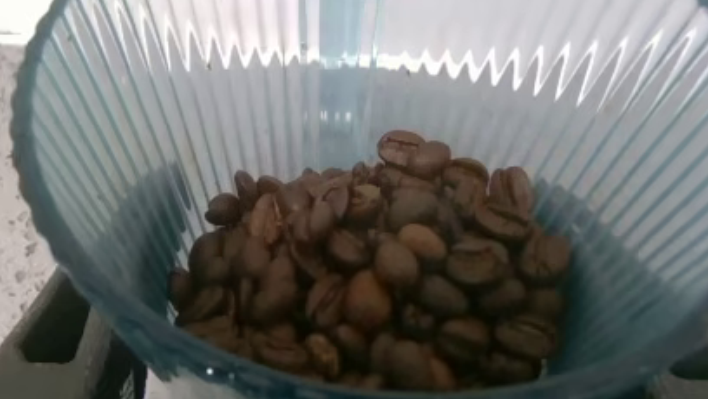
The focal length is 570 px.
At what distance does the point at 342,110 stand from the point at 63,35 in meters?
0.08

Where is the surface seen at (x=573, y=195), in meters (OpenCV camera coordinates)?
(0.046, -0.001, 0.124)

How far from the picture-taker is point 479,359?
0.11 metres

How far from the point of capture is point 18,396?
69 mm

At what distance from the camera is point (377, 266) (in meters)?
0.11

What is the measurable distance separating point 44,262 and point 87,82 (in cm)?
9.8

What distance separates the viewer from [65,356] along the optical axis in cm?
7.9

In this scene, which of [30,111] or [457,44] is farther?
[457,44]

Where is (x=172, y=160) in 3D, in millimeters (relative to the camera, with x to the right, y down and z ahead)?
(-40, -9, 121)

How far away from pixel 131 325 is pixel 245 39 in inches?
3.41

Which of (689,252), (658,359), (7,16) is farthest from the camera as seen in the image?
(7,16)

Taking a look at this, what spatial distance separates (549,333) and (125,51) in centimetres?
9.7

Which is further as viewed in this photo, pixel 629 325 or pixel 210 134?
pixel 210 134

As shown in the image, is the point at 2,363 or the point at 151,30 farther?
the point at 151,30

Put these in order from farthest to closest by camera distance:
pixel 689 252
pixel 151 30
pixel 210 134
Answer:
1. pixel 210 134
2. pixel 151 30
3. pixel 689 252

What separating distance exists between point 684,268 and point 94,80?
100mm

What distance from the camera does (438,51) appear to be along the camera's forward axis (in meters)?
0.14

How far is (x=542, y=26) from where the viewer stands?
127mm

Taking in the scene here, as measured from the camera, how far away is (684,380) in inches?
3.23

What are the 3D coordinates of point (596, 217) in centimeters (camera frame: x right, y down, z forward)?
(4.8, 0.4, 11.6)

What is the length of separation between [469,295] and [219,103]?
0.232 feet

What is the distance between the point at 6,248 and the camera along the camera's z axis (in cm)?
16.9

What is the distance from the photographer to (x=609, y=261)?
0.11 m
